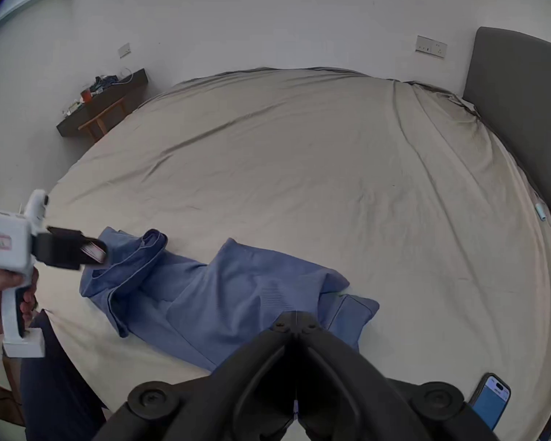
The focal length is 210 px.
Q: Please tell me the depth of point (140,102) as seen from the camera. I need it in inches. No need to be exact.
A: Somewhere near 56 inches.
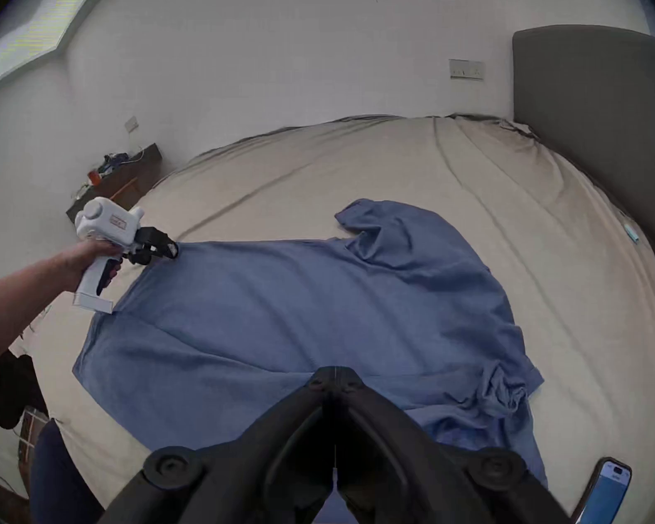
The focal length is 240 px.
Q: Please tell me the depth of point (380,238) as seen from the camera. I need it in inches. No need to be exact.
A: Somewhere near 12 inches.
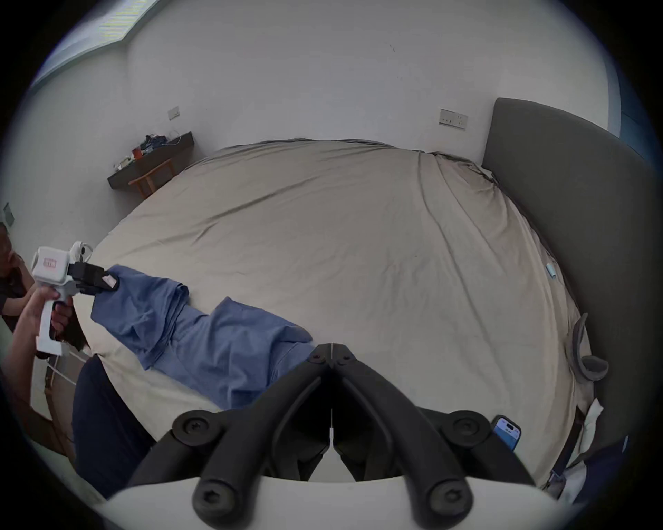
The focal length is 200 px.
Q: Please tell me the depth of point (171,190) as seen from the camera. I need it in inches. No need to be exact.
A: Somewhere near 31 inches.
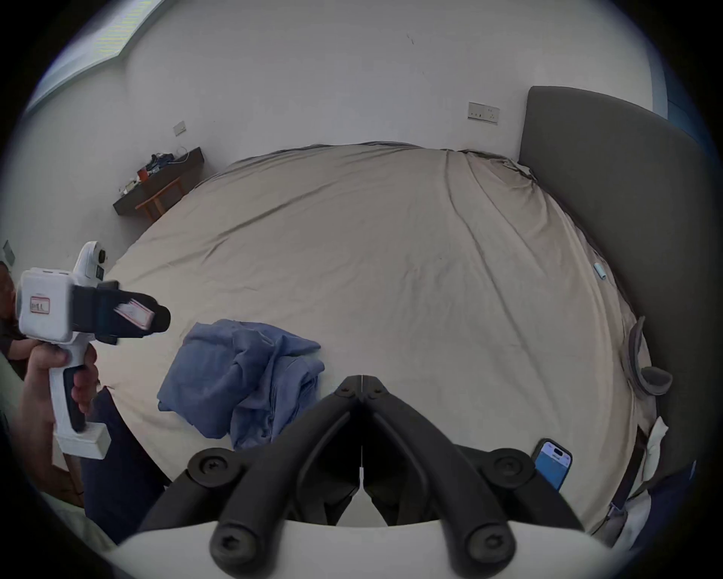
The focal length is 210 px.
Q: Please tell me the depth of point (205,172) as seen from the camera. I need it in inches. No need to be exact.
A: Somewhere near 53 inches.
